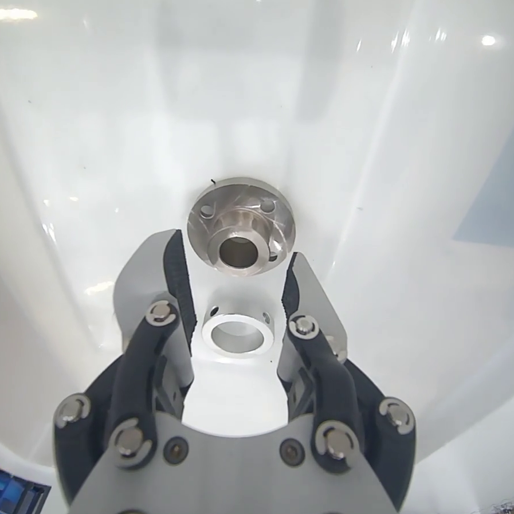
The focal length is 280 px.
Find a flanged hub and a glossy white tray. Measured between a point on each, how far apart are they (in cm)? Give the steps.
Flanged hub: pixel (240, 232), depth ~ 12.3 cm
Glossy white tray: pixel (107, 125), depth ~ 12.3 cm
Gap in the image plane ~ 7.9 cm
Depth gap = 12.3 - 12.3 = 0.0 cm
Total distance = sqrt(gap in the image plane**2 + depth gap**2) = sqrt(7.9**2 + 0.0**2) = 7.9 cm
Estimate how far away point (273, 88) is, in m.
0.108
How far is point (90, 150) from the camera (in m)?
0.131
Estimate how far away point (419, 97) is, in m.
0.105
